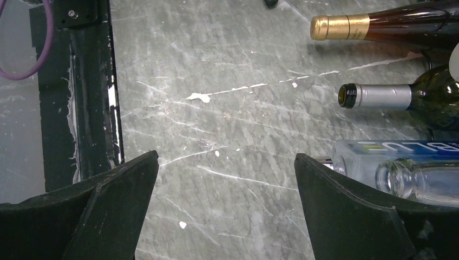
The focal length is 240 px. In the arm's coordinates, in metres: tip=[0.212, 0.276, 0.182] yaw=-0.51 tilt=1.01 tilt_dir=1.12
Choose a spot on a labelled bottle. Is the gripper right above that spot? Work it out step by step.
Labelled bottle: at (423, 182)
Spot straight below the gripper: (241, 160)
Gap right in the image ≈ 0.131 m
Gap up in the image ≈ -0.016 m
Image right, in the arm's axes = (cos(yaw), sin(yaw)) = (cos(-0.51), sin(-0.51)) = (0.873, -0.488)
Image up, in the arm's axes = (-sin(yaw), cos(yaw)) = (0.488, 0.873)
Move = gap right × image right + gap up × image up = 0.131 × (0.873, -0.488) + (-0.016) × (0.488, 0.873) = (0.107, -0.078) m
Target = tip + move = (0.212, 0.276) + (0.107, -0.078) = (0.319, 0.198) m
Distance to move = √(0.107² + (-0.078)²) = 0.132 m
Lined up (within 0.02 m)? 0.132 ≥ 0.02, so no
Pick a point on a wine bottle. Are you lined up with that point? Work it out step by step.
Wine bottle: at (419, 25)
Spot straight below the gripper: (241, 160)
Gap right in the image ≈ 0.209 m
Gap up in the image ≈ 0.151 m
Image right, in the arm's axes = (cos(yaw), sin(yaw)) = (cos(-0.51), sin(-0.51)) = (0.873, -0.488)
Image up, in the arm's axes = (-sin(yaw), cos(yaw)) = (0.488, 0.873)
Move = gap right × image right + gap up × image up = 0.209 × (0.873, -0.488) + 0.151 × (0.488, 0.873) = (0.256, 0.030) m
Target = tip + move = (0.212, 0.276) + (0.256, 0.030) = (0.468, 0.306) m
Distance to move = √(0.256² + 0.030²) = 0.258 m
Lined up (within 0.02 m)? 0.258 ≥ 0.02, so no
